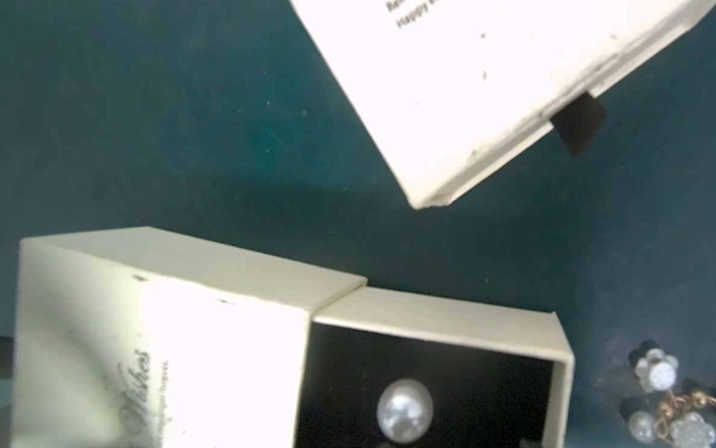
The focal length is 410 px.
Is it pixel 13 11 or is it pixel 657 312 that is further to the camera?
pixel 13 11

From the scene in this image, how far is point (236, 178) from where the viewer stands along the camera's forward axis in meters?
0.145

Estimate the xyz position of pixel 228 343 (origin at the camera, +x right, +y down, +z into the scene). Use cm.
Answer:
(-2.9, 2.6, 10.2)

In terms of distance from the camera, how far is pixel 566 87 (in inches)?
2.95

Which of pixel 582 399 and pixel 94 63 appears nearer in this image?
pixel 582 399

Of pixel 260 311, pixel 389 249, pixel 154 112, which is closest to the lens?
pixel 260 311

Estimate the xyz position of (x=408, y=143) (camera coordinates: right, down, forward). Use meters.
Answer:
(0.011, -0.016, 0.085)

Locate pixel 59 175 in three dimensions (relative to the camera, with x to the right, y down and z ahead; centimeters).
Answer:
(-10.3, -1.6, 16.9)

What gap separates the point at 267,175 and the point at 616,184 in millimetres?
108

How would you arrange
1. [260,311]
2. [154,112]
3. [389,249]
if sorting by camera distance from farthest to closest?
[154,112] → [389,249] → [260,311]

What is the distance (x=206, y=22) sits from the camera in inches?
5.74

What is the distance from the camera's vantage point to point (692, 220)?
0.317 feet

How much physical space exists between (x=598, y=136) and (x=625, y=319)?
50mm

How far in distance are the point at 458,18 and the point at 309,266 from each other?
8.1cm

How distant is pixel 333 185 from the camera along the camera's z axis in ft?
0.437

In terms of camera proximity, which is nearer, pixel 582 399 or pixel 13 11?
pixel 582 399

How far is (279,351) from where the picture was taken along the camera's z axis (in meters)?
0.098

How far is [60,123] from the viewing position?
0.167m

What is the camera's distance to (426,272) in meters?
0.124

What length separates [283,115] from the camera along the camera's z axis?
0.138 m

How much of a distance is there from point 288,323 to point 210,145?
0.246 feet

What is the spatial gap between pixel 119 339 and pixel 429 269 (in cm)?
8.1
